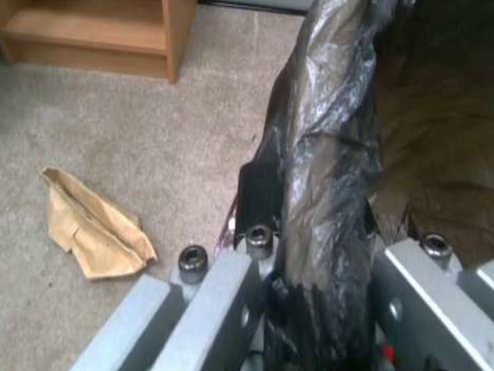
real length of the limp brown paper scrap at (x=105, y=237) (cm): 21.8
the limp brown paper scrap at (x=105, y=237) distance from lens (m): 0.549
